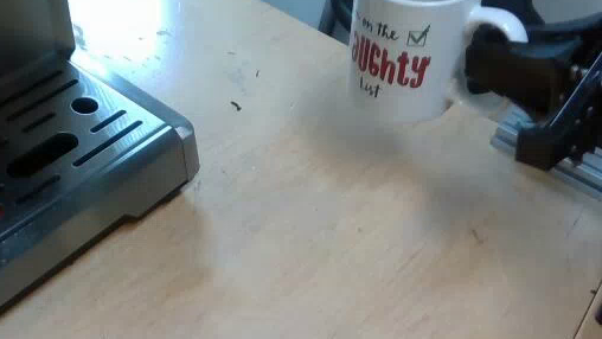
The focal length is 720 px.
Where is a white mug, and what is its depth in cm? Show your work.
Location: (418, 11)
Edges: (351, 33), (525, 33)
Size in the image = 525 - 351 = 174 px
Physical size ~ 11.0 cm
Depth = focal length * physical size / size in the image = 720 * 11.0 / 174 = 45.5 cm
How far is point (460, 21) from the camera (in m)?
0.444
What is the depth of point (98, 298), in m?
0.473
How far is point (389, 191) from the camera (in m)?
0.585
